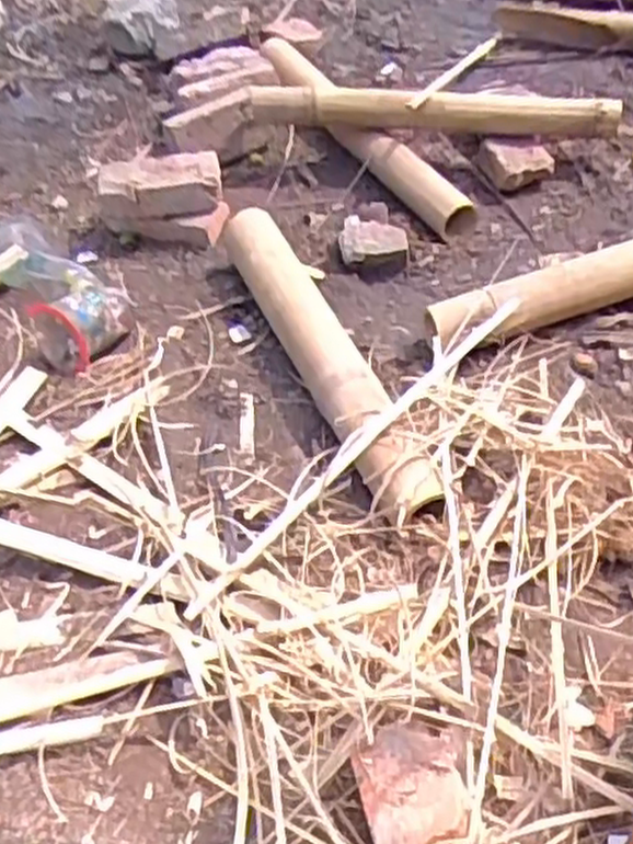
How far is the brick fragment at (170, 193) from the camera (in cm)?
119.6
